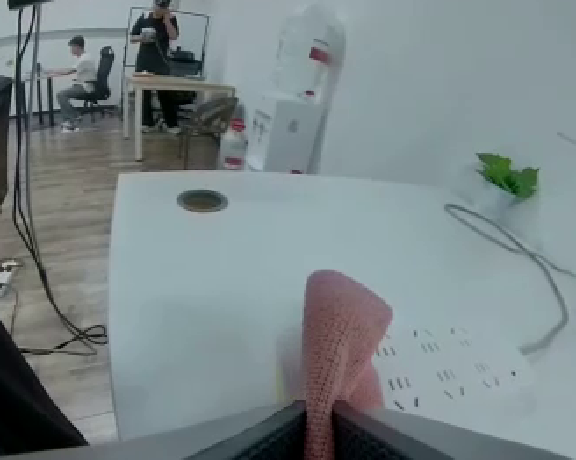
1. How much distance separates the camera from the point at [209, 141]? Report lengths in cm.
372.7cm
2. What is the depth value of the power strip seen at [464, 360]? Report lengths in cm. (Use 'can't see it' if it's out of view.)
16.1cm
3. Distance of the point at [162, 118] from the lens? Report lengths in cm.
393.2cm
